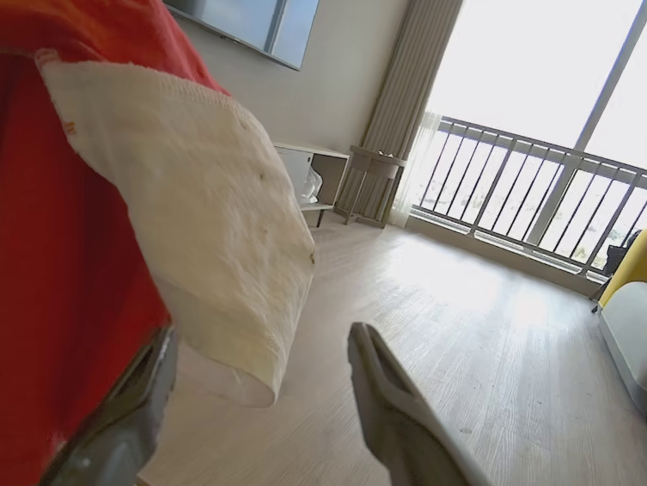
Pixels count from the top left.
Please tell me whether point column 427, row 196 or point column 614, row 71 is farther from the camera. point column 427, row 196
How far back from the lens is point column 457, row 146 in m? 3.69
Compute the depth of point column 327, row 258 in camera coordinates. I need it in m. 2.27
For point column 645, row 454 and point column 197, row 431, whose distance to the camera is larger? point column 645, row 454
How far is point column 246, row 446 from where the picture was taken in m? 0.83
